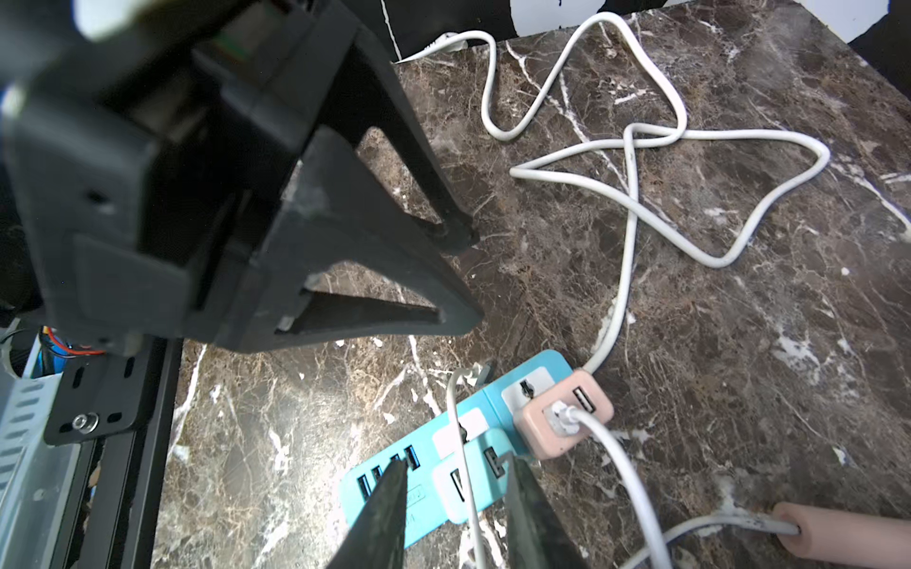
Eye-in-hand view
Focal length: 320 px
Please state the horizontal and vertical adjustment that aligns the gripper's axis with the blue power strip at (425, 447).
1.7 cm left / 7.7 cm down
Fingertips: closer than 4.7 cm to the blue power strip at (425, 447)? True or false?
false
